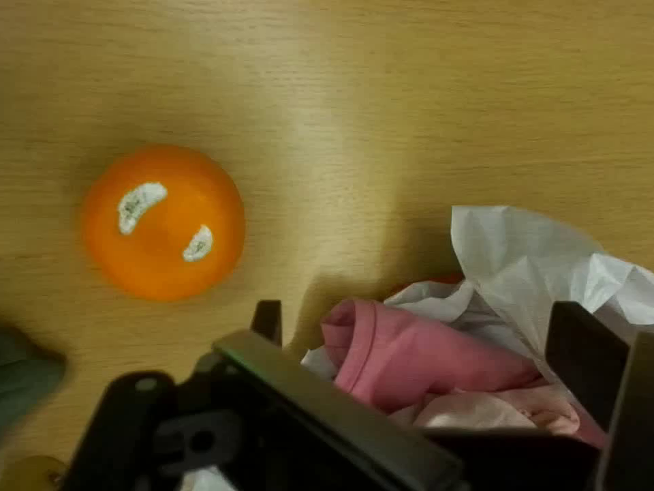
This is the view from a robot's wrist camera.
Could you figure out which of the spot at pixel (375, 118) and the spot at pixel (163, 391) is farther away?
spot at pixel (375, 118)
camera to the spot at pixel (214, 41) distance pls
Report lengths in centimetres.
26.6
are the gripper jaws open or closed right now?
open
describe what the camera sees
A wrist-camera view of a wooden surface with a round orange item on the left, a bundle of pink cloth and crumpled white material by the black gripper, and a dark greenish object at the left edge.
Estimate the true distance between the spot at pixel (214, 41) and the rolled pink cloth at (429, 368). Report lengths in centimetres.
21.5
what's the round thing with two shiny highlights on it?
It looks like a smooth orange fruit or vegetable, maybe a tomato or persimmon.
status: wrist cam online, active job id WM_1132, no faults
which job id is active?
The active job id is WM_1132.
